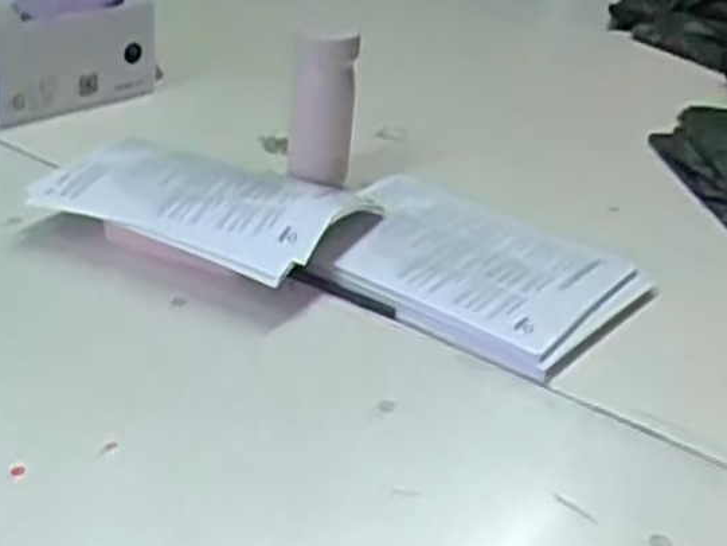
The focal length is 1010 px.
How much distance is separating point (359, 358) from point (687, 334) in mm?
375

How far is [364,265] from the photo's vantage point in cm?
91.2

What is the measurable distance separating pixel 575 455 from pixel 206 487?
0.888 feet

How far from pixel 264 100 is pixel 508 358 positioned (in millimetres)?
469

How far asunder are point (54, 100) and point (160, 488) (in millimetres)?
662

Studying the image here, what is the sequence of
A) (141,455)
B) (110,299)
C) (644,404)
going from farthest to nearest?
(644,404), (110,299), (141,455)

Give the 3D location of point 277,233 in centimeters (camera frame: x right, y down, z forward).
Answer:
(-7.5, -3.4, 87.4)

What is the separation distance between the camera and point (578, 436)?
76.4cm

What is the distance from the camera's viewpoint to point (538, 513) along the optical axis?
702 mm

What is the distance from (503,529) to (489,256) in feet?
1.164

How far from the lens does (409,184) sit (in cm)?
104.3

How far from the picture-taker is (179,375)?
76.3 centimetres

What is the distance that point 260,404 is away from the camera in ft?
2.434

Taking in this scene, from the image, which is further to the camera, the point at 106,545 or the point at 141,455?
the point at 141,455

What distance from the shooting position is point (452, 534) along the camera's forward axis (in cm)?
66.5

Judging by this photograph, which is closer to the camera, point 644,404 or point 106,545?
point 106,545

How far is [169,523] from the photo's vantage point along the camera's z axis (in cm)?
65.0

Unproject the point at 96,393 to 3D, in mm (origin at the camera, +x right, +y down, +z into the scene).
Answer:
(-201, 90, 754)

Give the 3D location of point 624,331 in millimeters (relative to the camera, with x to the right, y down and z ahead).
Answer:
(248, 56, 971)

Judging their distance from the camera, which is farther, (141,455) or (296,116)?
(296,116)

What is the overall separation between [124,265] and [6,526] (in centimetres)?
34.5

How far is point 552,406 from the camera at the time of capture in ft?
2.597

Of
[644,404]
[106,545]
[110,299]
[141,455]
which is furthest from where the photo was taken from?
[644,404]
